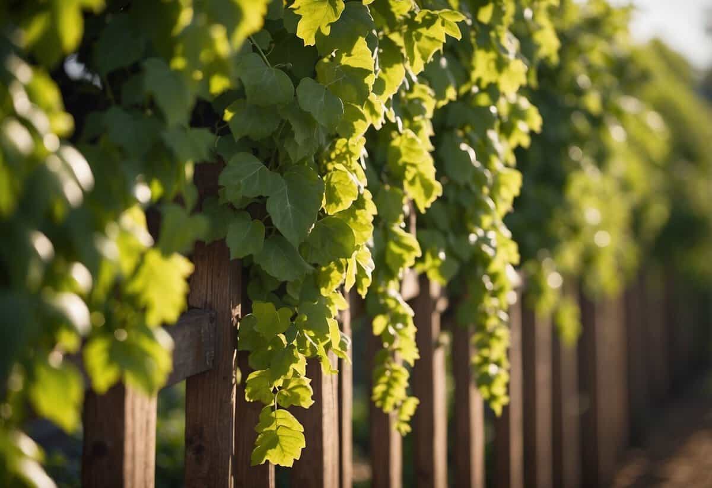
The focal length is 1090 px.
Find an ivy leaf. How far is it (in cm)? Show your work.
Location: (296, 203)
Edges: (287, 239), (306, 166)
Span in the image = √((306 − 287)² + (239 − 166)²) = 75 px
Physical span ≈ 9.0 cm
Distance from the camera = focal length × physical span ÷ span in the image = 1090 × 9.0 ÷ 75 = 130.8 cm
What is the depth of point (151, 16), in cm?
109.0
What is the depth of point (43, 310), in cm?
95.8
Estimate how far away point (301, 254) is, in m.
1.389
